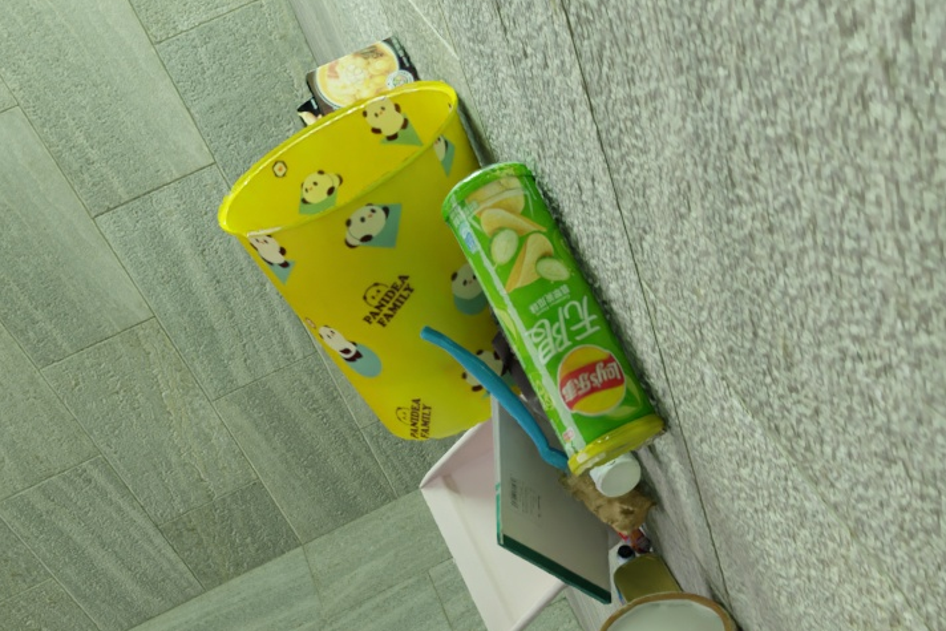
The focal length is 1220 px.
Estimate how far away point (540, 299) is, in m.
0.808
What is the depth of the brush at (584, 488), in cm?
100.8
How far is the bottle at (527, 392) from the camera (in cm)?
98.0
